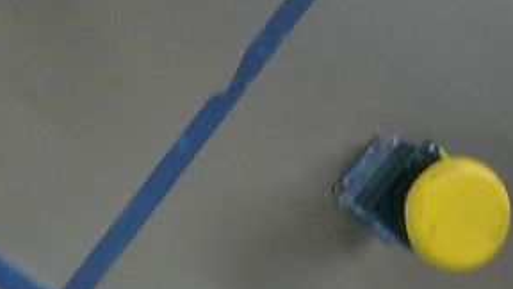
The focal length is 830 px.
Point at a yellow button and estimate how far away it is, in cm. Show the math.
Position in the image: (456, 207)
Opposite edges: (419, 253), (495, 176)
Apparent size = sqrt((495 - 419)^2 + (253 - 176)^2) = 108 px
Real size ≈ 3.7 cm
Depth = focal length * real size / apparent size = 830 * 3.7 / 108 = 28.4 cm
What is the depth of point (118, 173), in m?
0.327
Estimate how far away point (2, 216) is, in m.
0.316
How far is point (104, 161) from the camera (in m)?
0.326
